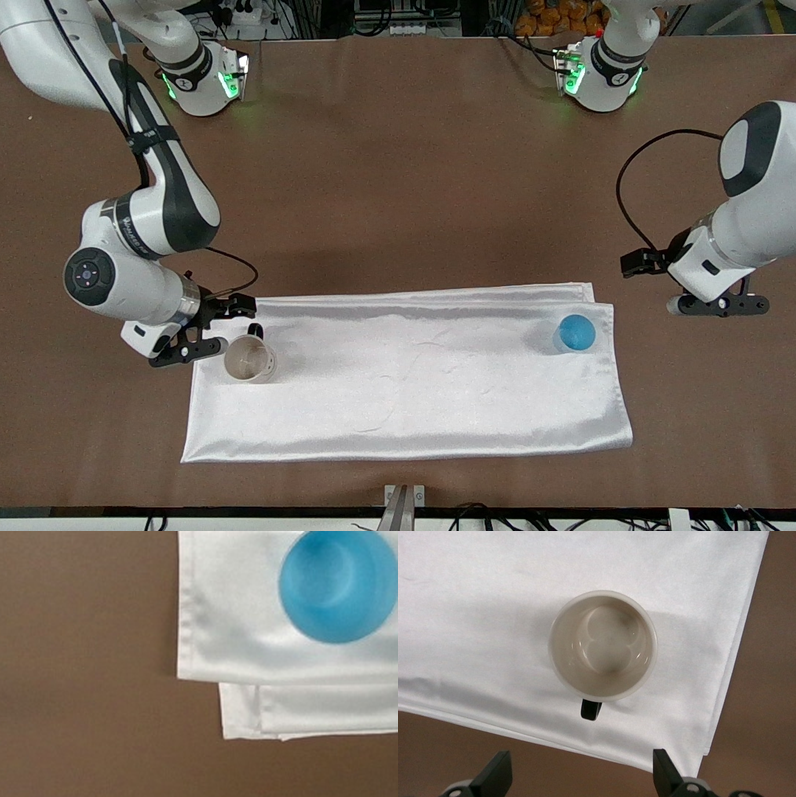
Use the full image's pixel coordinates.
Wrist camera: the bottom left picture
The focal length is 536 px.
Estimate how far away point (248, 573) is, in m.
0.403
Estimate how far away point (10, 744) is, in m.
0.433
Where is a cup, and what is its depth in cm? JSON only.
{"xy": [339, 582], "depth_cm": 39.4}
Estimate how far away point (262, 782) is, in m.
0.446
